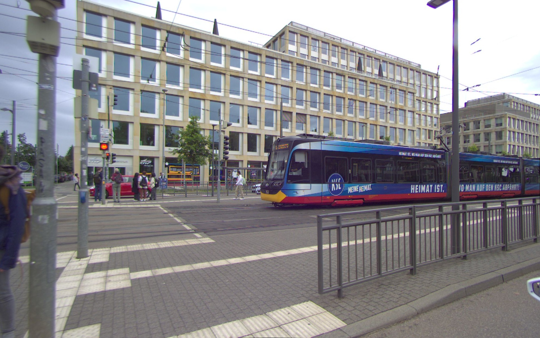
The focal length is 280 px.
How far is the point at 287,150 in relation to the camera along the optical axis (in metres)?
13.4

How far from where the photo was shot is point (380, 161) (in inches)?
648

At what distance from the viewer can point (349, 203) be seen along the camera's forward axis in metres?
14.3

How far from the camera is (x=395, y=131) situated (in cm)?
5456

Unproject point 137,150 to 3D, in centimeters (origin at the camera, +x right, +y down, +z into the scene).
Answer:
(-1550, -223, 3190)

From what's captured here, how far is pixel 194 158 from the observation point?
28.7 m

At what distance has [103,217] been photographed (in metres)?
9.69

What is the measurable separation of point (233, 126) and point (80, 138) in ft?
57.3

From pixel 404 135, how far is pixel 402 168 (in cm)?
4060

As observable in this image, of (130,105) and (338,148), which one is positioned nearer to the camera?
(338,148)

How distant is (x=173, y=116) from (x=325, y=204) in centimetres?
2651

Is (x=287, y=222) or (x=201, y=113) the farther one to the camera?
(x=201, y=113)

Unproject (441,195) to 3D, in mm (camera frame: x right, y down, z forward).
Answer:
(11162, 1508, 18196)

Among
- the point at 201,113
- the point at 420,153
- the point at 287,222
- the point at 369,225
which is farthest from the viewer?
the point at 201,113

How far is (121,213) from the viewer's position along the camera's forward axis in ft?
34.4

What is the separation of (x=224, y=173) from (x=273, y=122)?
10.6m

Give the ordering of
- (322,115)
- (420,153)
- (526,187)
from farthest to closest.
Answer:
(322,115) > (526,187) > (420,153)

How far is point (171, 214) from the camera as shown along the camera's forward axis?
10.7 metres

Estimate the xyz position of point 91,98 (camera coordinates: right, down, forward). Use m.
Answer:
(-3.46, -1.33, 5.30)

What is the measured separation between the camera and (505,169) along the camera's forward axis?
22.8 m

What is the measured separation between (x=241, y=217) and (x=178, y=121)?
27.3m

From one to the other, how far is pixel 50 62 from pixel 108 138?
13.9 metres

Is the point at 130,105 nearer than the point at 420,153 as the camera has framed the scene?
No
